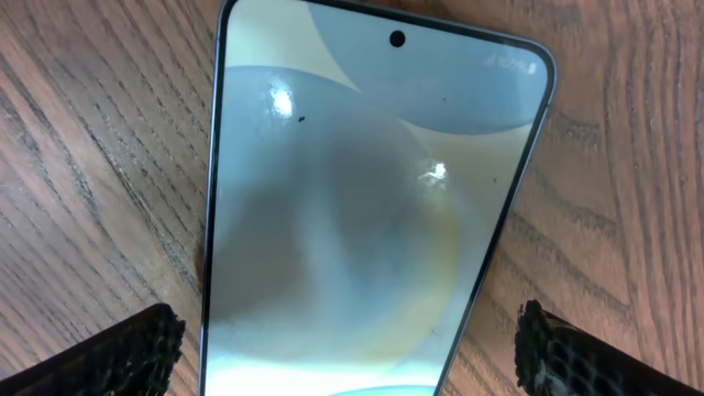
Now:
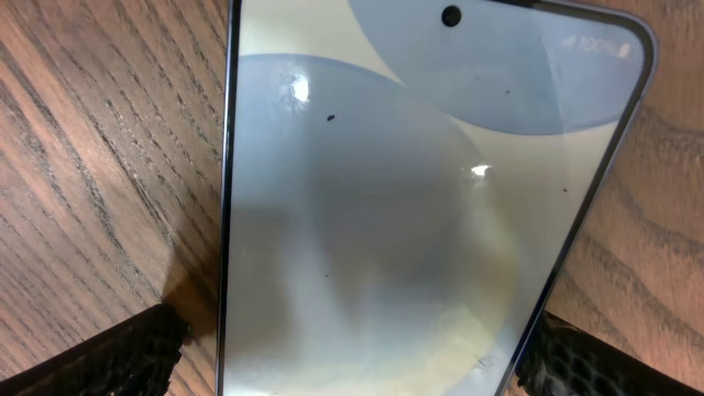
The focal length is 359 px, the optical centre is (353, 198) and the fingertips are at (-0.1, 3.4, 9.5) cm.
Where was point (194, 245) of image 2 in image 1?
[174, 230]
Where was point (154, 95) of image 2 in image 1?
[137, 99]
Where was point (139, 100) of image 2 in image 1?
[124, 103]
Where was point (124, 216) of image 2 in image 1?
[111, 206]
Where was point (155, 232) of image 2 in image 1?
[139, 220]
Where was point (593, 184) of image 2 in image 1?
[516, 174]
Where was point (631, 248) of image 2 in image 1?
[551, 223]
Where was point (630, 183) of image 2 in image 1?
[545, 168]
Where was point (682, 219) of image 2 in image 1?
[589, 197]
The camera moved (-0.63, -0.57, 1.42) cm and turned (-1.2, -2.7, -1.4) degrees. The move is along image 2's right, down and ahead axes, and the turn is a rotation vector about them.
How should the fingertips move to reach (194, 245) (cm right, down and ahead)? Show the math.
In image 1: (174, 230)
Lens distortion: small
Corrected for the turn = (174, 230) rotated by (1.2, 2.7, 1.4) degrees = (194, 218)
Disparity in y = 218 - 245 = -27 px
Pixels from centre = 218 - 198 = 20 px
Depth = (focal length * move down - pixels from centre * move ahead) / disparity = (359 * (-0.57) - 20 * 1.42) / (-27) = (-204.63 - 28.4) / (-27) = -233.03 / (-27) = 8.6 cm
Right of the camera = (x - centre x) * depth / focal length = (194 - 353) * 8.6 / 359 = -3.8 cm
Down from the camera = (y - centre y) * depth / focal length = (245 - 198) * 8.6 / 359 = 1.1 cm
From the fingertips = (right, down, depth) - fingertips = (-3.8, 1.1, 8.6) - (-0.1, 3.4, 9.5) = (-3.7, -2.3, -0.9) cm
Would closing now pinch that exact spot? no
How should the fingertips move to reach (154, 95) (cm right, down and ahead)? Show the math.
In image 1: (137, 99)
Lens distortion: small
Corrected for the turn = (137, 99) rotated by (1.2, 2.7, 1.4) degrees = (161, 89)
Disparity in x = 161 - 154 = 7 px, too small to triangulate
Depth: about 7.6 cm
Right of the camera = (x - centre x) * depth / focal length = (154 - 353) * 7.6 / 359 = -4.2 cm
Down from the camera = (y - centre y) * depth / focal length = (95 - 198) * 7.6 / 359 = -2.2 cm
From the fingertips = (right, down, depth) - fingertips = (-4.2, -2.2, 7.6) - (-0.1, 3.4, 9.5) = (-4.1, -5.6, -1.9) cm
Would closing now pinch that exact spot? no
